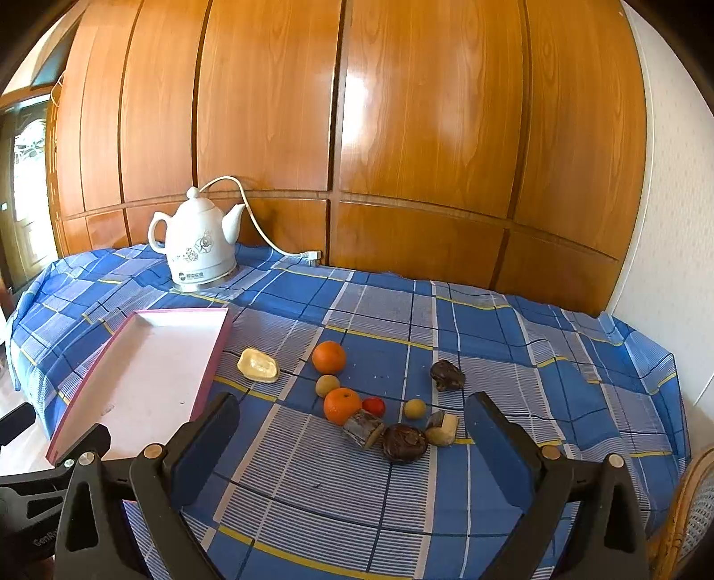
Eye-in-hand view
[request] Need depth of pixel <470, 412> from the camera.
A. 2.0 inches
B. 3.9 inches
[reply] B
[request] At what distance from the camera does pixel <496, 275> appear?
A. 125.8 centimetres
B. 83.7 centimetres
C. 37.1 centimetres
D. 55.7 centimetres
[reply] D
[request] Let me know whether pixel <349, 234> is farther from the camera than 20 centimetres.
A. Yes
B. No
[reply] A
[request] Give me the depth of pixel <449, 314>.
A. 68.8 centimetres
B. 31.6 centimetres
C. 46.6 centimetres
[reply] C
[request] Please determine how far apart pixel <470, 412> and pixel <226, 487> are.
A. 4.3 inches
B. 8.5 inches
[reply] B
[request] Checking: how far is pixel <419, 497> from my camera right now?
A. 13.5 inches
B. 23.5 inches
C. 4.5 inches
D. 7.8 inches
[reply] D
